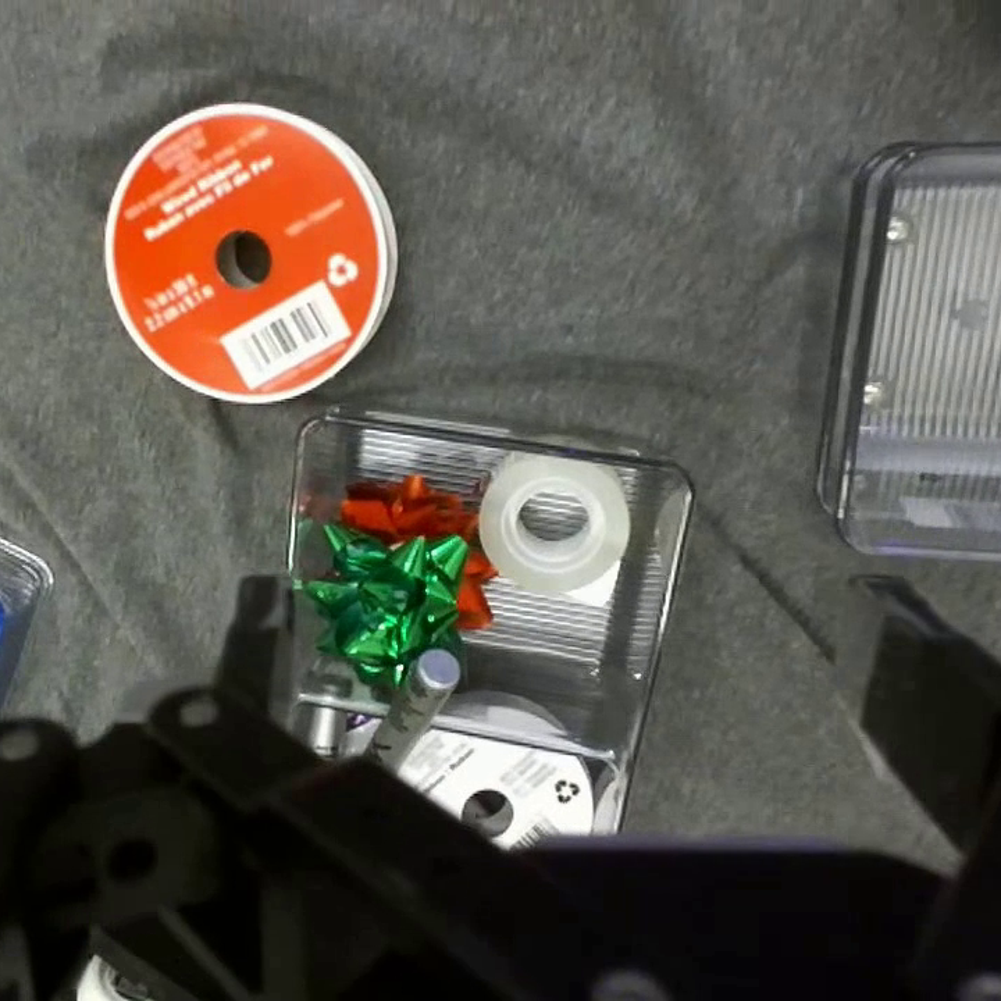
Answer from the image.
### Would you be wrong to say the orange-red ribbon spool @ (270, 230) is in neither the centre nor the right of the picture?
no

### If the arms must not cross, with one working from the image's left and the other from its right, which object goes to the left arm, the green bow @ (388, 599) or the white spool @ (541, 793)?
the green bow

### From the camera's view, the space between the orange-red ribbon spool @ (270, 230) and the white spool @ (541, 793) lies on which side of the orange-red ribbon spool @ (270, 230), right or left?
right

### If you index the photo as a matrix with rows counted from the top, does the orange-red ribbon spool @ (270, 230) sit in a later row than the red bow @ (402, 506)?
no

